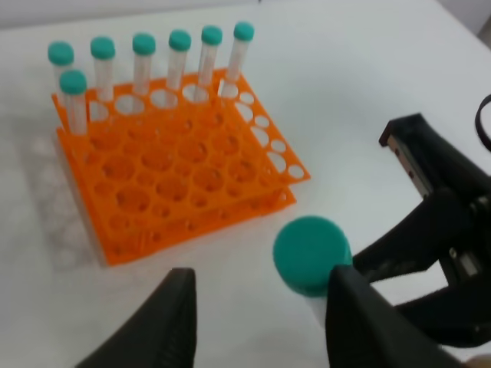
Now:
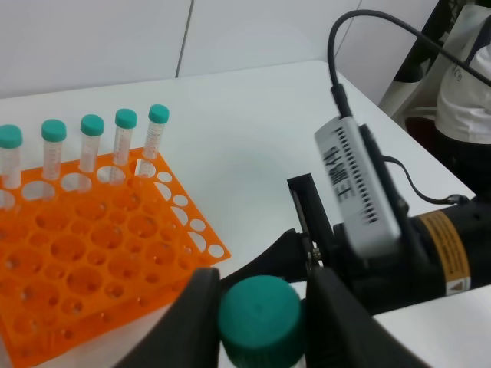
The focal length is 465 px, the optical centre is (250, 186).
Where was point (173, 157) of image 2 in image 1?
[255, 81]
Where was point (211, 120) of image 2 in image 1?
[294, 45]
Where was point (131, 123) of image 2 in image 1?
[217, 39]
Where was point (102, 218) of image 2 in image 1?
[187, 134]
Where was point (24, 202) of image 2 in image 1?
[116, 114]
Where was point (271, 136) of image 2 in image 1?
[357, 63]
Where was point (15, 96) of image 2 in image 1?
[106, 17]
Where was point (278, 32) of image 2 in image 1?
out of view
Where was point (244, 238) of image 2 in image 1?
[323, 164]
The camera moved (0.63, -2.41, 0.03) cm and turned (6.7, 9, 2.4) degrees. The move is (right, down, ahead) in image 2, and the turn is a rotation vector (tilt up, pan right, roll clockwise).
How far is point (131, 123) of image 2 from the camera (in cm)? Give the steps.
Same point in image 1: (217, 39)
Lens distortion: small
Without the rotation = (217, 39) rotated by (-6.7, -9, -2.4) degrees = (139, 97)
Parallax in y = 97 - 123 = -26 px
Pixels from centre = 97 - 186 = -89 px
Depth = (focal length * move down - pixels from centre * move ahead) / parallax = (465 * (-2.41) - (-89) * 0.03) / (-26) = (-1120.65 - (-2.67)) / (-26) = -1117.98 / (-26) = 43.0 cm
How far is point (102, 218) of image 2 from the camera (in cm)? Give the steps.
Same point in image 1: (187, 134)
Lens distortion: small
Without the rotation = (187, 134) rotated by (-6.7, -9, -2.4) degrees = (110, 192)
Parallax in y = 192 - 218 = -26 px
Pixels from centre = 192 - 186 = 6 px
Depth = (focal length * move down - pixels from centre * move ahead) / parallax = (465 * (-2.41) - 6 * 0.03) / (-26) = (-1120.65 - 0.18) / (-26) = -1120.83 / (-26) = 43.1 cm
